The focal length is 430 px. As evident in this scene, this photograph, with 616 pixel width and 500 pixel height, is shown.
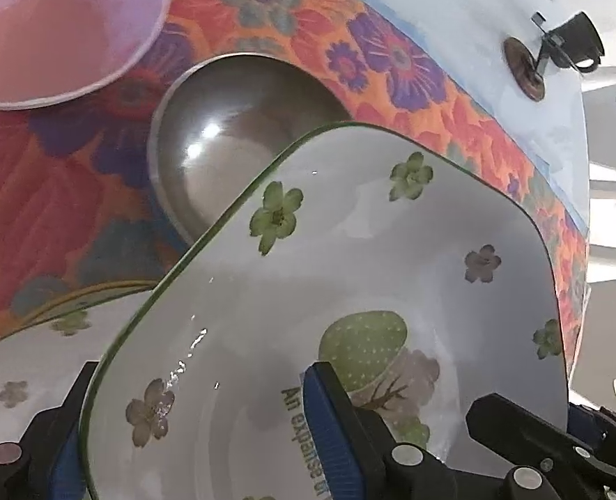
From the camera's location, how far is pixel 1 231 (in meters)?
0.181

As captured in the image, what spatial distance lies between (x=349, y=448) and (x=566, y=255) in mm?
501

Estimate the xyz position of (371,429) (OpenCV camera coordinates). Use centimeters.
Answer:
(1.4, 3.6, 8.2)

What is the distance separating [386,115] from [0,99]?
27.0cm

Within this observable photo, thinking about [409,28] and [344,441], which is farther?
[409,28]

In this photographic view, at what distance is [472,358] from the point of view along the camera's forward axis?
0.437 ft

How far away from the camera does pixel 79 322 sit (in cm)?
16.6

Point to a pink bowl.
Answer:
(31,5)

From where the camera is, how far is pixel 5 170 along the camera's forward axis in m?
0.184

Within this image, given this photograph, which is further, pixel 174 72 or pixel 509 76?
pixel 509 76

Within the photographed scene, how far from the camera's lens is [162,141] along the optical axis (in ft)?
0.591

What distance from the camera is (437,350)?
0.134 m

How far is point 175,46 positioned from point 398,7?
24.2 cm

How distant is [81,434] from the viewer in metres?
0.069

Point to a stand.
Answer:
[560, 47]

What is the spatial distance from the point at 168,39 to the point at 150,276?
15.1cm

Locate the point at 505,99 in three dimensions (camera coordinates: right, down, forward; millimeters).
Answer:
(236, -169, 438)

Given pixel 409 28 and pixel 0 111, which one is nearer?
pixel 0 111

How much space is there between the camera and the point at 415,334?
0.433ft
